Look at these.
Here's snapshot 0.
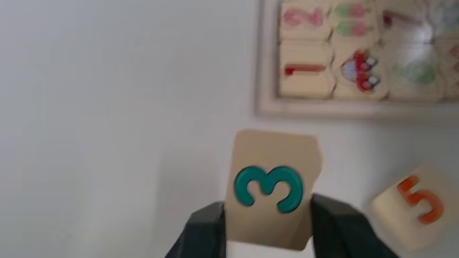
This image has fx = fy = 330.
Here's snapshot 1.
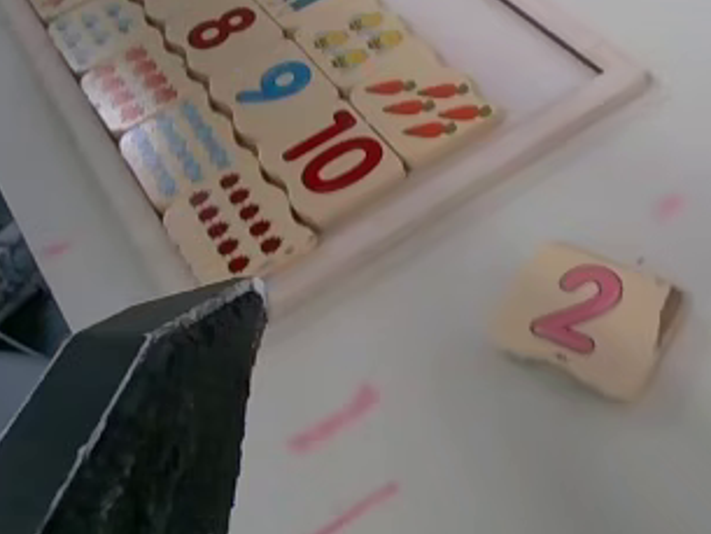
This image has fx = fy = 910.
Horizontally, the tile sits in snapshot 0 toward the right.
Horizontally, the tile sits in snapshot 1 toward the right.
